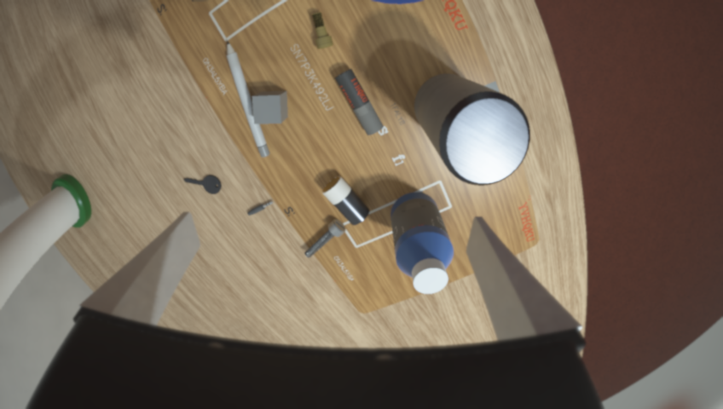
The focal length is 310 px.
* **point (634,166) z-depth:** 112.0 centimetres.
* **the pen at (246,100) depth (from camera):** 28.5 centimetres.
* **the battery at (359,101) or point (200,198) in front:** The battery at (359,101).
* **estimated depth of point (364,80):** 28.5 centimetres.
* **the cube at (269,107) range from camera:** 27.2 centimetres.
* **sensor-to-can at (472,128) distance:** 18.4 centimetres.
